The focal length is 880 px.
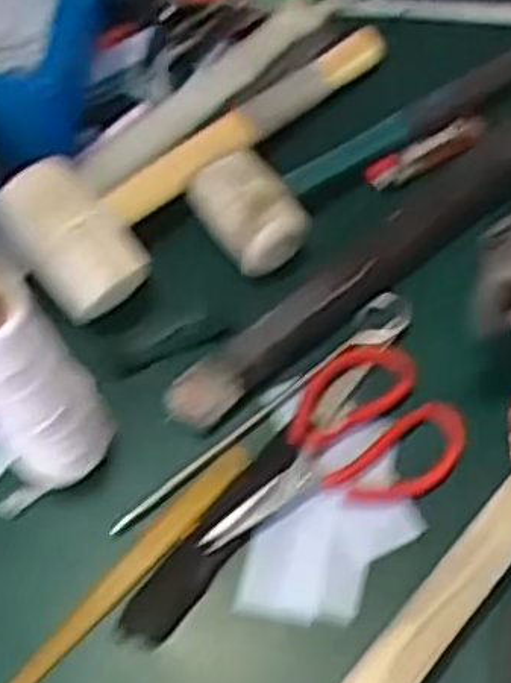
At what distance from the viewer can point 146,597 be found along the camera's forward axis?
473mm

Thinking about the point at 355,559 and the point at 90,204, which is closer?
the point at 355,559

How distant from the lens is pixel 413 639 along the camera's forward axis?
430 mm

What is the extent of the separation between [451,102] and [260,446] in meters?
0.279

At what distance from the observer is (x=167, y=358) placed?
555 mm

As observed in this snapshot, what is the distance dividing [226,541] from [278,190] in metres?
0.216

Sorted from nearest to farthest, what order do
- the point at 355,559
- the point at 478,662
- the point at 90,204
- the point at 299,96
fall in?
1. the point at 478,662
2. the point at 355,559
3. the point at 90,204
4. the point at 299,96

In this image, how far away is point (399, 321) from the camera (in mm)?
546

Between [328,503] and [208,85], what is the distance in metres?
0.312

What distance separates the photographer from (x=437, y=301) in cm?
54.2

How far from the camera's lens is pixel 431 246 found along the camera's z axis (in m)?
0.555

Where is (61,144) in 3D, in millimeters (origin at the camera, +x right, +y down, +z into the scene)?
(-125, -126, 587)

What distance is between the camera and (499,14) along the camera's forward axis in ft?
2.207

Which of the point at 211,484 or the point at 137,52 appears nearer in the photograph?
the point at 211,484

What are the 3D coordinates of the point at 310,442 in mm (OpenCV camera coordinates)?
(32, 58, 503)

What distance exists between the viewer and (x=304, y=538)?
48.8 cm

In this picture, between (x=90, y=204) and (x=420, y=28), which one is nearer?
(x=90, y=204)

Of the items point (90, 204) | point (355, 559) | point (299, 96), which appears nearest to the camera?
point (355, 559)

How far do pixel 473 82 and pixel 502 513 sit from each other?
0.321 m

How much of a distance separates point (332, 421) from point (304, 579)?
0.320 ft

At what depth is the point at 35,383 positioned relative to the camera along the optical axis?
16.75 inches

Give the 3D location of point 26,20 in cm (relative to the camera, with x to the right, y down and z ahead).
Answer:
(-14.6, -20.5, 59.2)

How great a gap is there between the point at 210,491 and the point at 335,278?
0.148m
